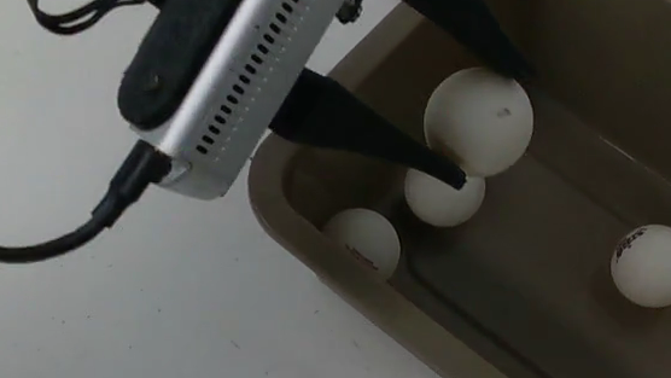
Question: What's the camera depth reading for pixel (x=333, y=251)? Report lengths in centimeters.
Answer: 44.8 cm

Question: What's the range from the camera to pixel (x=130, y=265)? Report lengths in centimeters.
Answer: 53.3 cm

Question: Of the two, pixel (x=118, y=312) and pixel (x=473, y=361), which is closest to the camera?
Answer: pixel (x=473, y=361)

